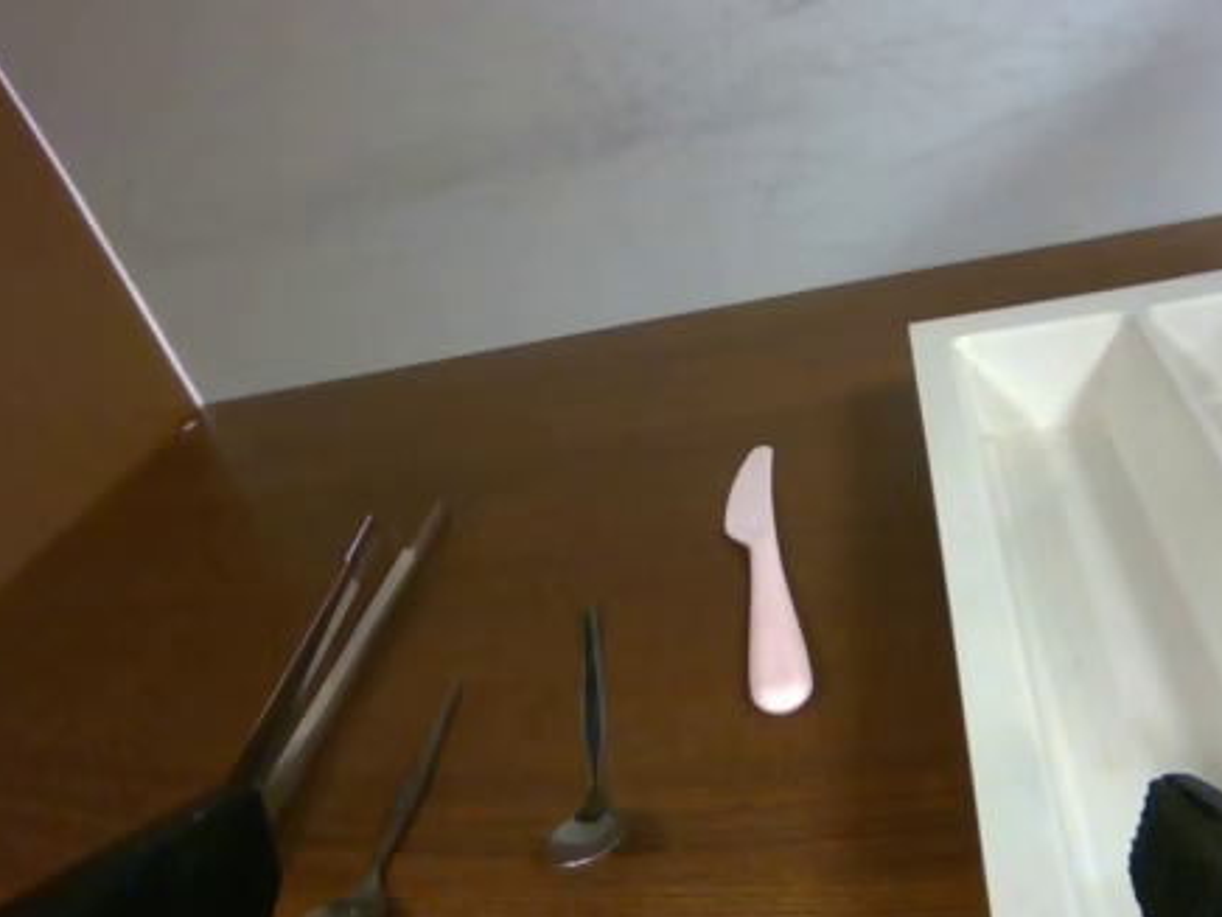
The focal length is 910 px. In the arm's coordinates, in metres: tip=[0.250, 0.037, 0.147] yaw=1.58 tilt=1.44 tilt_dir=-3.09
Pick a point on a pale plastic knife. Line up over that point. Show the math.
Pale plastic knife: pixel (780, 677)
Going straight down, the gripper lands: below the picture
Gap right in the picture: about -0.012 m
Gap up in the picture: about 0.168 m
Picture right, in the arm's axes = (cos(yaw), sin(yaw)) = (cos(1.58), sin(1.58)) = (-0.009, 1.000)
Picture up, in the arm's axes = (-sin(yaw), cos(yaw)) = (-1.000, -0.009)
Move = gap right * picture right + gap up * picture up = -0.012 * (-0.009, 1.000) + 0.168 * (-1.000, -0.009) = (-0.168, -0.014) m
Target = tip + move = (0.250, 0.037) + (-0.168, -0.014) = (0.082, 0.023) m
Length of the move = sqrt((-0.168)^2 + (-0.014)^2) = 0.169 m
Lined up before moving (within 0.02 m)? 0.169 >= 0.02, so no
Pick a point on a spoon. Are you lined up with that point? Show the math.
Spoon: pixel (351, 915)
Going straight down, the gripper lands: below the picture
Gap right in the picture: about -0.154 m
Gap up in the picture: about 0.101 m
Picture right, in the arm's axes = (cos(yaw), sin(yaw)) = (cos(1.58), sin(1.58)) = (-0.009, 1.000)
Picture up, in the arm's axes = (-sin(yaw), cos(yaw)) = (-1.000, -0.009)
Move = gap right * picture right + gap up * picture up = -0.154 * (-0.009, 1.000) + 0.101 * (-1.000, -0.009) = (-0.100, -0.155) m
Target = tip + move = (0.250, 0.037) + (-0.100, -0.155) = (0.150, -0.118) m
Length of the move = sqrt((-0.100)^2 + (-0.155)^2) = 0.184 m
Lined up (within 0.02 m)? 0.184 >= 0.02, so no
